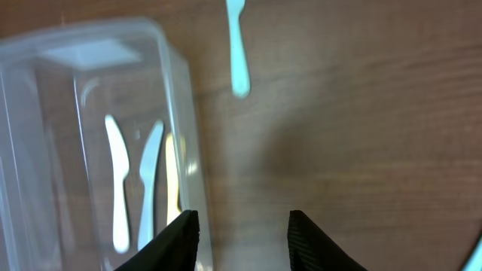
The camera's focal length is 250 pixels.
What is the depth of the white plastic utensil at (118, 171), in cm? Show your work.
Real span ≈ 17.3 cm
Endpoints: (115, 123), (124, 252)
Apparent span = √((124 − 115)² + (252 − 123)²) = 129 px
Depth = focal length × real span / apparent span = 250 × 17.3 / 129 = 33.5 cm
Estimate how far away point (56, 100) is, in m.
0.327
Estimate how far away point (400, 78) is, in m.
0.265
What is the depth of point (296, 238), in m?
0.080
